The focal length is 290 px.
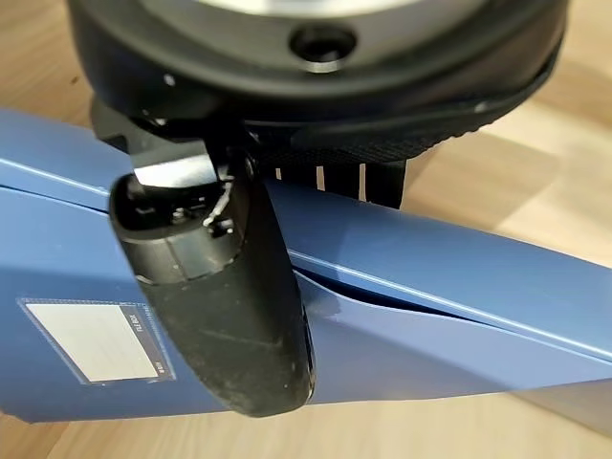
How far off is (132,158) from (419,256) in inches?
3.35

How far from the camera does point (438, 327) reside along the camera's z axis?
0.313 ft

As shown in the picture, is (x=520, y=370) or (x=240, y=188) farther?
(x=520, y=370)

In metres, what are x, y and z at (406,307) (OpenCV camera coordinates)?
(0.033, 0.022, 0.092)

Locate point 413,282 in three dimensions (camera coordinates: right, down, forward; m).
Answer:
(0.034, 0.014, 0.091)

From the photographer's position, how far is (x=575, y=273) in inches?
3.93

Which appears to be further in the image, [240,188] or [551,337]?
[551,337]

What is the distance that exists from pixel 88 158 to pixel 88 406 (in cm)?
17.2

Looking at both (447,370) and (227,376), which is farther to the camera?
(447,370)

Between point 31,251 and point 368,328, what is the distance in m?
0.12

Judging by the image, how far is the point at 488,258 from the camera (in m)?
0.10

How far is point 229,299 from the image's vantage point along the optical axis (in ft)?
0.20

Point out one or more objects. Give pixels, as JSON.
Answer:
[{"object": "blue cover", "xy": [459, 277]}]

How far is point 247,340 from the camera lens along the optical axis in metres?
0.07

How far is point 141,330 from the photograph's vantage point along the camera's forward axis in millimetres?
123

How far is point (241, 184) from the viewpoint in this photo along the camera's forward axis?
0.06 metres

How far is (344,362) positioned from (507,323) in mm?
60

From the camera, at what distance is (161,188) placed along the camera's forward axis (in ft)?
0.20
